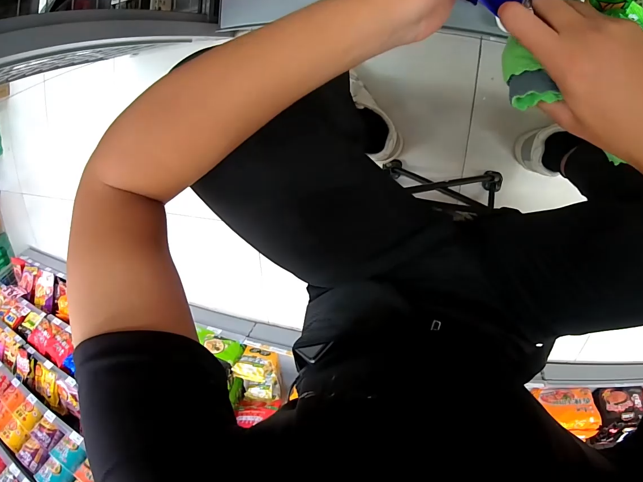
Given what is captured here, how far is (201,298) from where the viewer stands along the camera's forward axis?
1.194 metres

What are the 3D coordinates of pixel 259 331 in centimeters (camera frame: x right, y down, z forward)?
(-20.2, 28.2, 106.7)

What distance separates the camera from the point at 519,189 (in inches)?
25.44

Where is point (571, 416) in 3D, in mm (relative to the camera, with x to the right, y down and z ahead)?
(640, 477, 657)

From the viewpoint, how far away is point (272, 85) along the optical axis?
0.655ft

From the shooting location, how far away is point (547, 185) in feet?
2.020

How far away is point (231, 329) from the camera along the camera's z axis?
41.72 inches

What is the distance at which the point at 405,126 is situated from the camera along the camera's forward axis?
0.699 metres

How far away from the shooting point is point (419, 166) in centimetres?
72.6

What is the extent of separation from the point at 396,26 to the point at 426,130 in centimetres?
53.6

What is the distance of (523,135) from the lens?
594 mm

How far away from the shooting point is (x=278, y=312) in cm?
116.5

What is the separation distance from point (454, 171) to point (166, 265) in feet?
2.097

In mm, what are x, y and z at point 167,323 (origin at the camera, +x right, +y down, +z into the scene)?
(-95, 49, 193)
